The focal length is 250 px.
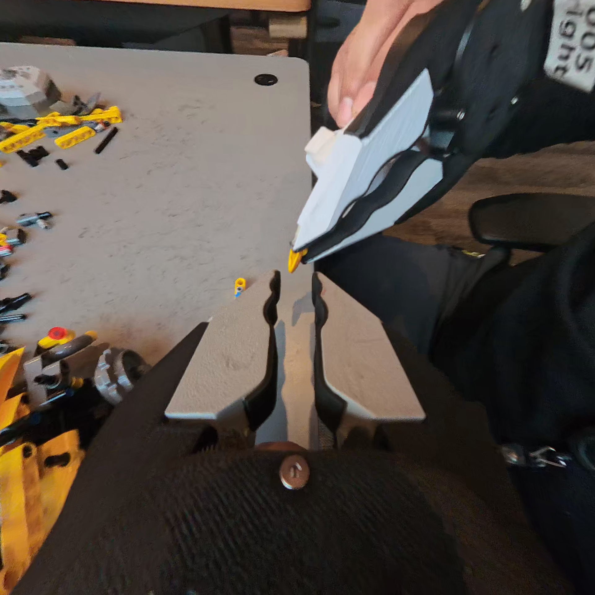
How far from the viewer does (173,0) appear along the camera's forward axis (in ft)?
1.14

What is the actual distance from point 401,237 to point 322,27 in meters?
0.77

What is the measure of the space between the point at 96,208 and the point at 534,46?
1.100 feet

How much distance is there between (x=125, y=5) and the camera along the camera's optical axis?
0.37 meters

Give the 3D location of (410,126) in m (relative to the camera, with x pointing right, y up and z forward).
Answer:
(0.057, 0.086, 0.125)

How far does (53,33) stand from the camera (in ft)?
1.34

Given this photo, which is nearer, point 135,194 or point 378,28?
point 378,28

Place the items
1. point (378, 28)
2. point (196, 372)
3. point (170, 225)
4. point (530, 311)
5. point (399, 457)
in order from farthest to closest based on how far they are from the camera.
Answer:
point (170, 225) > point (530, 311) > point (378, 28) > point (196, 372) > point (399, 457)

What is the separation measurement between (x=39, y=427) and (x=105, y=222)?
179 mm

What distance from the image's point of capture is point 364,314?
9.9 centimetres

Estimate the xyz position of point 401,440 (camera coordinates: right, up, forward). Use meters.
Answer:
(0.024, -0.034, 0.059)

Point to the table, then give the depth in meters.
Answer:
(180,200), 0.250 meters

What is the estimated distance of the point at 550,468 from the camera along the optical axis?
0.501 ft

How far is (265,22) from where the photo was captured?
408mm

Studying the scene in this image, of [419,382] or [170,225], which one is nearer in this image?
[419,382]

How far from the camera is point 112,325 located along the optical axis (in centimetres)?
18.8

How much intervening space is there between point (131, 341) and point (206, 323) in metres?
0.13

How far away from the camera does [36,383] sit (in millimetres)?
126
